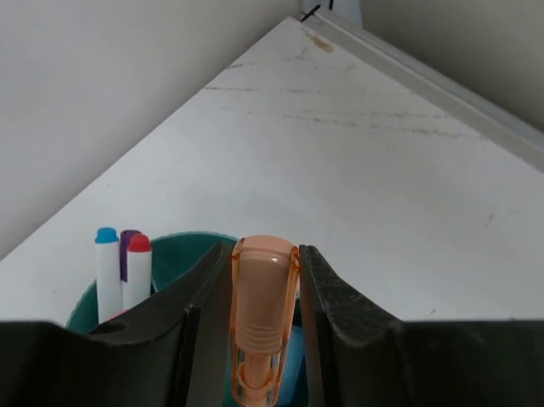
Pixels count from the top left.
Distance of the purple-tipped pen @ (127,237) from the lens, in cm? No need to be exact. 23 centimetres
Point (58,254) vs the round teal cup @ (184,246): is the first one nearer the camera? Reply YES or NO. NO
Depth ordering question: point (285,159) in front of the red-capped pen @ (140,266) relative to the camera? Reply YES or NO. NO
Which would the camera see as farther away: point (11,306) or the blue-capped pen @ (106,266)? point (11,306)
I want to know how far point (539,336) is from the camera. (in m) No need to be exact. 0.03 metres
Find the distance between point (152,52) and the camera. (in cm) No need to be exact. 37 centimetres
